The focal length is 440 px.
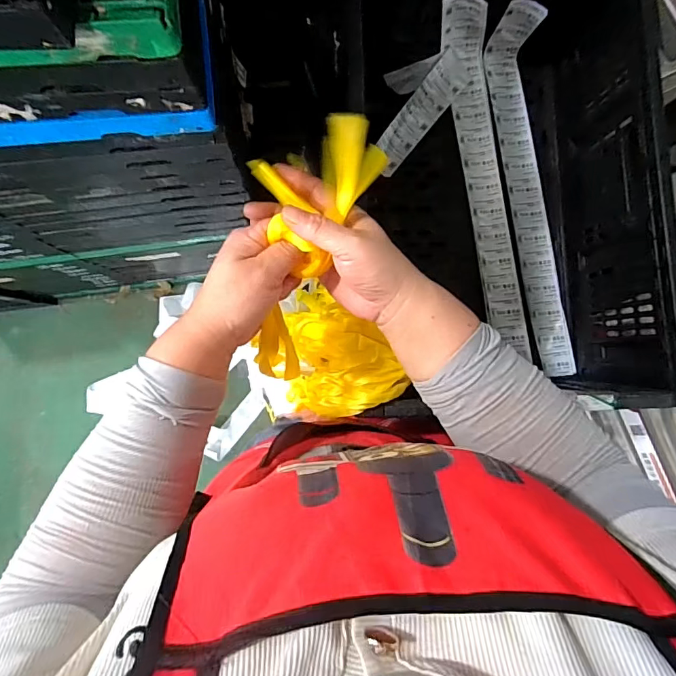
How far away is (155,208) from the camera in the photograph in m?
0.646

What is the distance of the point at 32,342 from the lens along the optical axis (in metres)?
1.273

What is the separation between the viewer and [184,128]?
434 mm

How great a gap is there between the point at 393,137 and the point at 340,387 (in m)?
0.432

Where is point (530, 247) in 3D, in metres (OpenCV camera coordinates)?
(0.312, -0.148, 0.687)

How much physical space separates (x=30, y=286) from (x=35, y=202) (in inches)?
25.35

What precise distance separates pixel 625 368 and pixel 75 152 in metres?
0.719

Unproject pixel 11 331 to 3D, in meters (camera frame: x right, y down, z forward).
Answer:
(-0.871, -0.026, 1.223)

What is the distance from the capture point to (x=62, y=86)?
1.154 feet

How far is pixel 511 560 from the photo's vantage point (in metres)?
0.204

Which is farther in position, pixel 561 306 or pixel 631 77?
pixel 561 306

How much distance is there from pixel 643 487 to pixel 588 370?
38.1 cm

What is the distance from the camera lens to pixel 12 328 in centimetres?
122.2

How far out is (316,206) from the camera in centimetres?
35.5

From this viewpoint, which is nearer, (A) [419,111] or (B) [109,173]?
(B) [109,173]

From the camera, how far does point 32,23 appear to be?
0.257 m

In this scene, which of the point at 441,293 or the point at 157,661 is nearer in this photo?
the point at 157,661

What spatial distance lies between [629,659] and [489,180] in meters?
0.652

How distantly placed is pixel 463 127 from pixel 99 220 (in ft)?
1.939

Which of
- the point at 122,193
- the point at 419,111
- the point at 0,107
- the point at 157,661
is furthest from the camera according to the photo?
the point at 419,111

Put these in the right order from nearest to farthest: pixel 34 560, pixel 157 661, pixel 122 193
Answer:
pixel 157 661, pixel 34 560, pixel 122 193

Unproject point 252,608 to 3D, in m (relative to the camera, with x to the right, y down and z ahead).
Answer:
(-0.034, 0.109, 0.195)

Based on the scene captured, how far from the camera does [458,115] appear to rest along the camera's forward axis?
687 millimetres
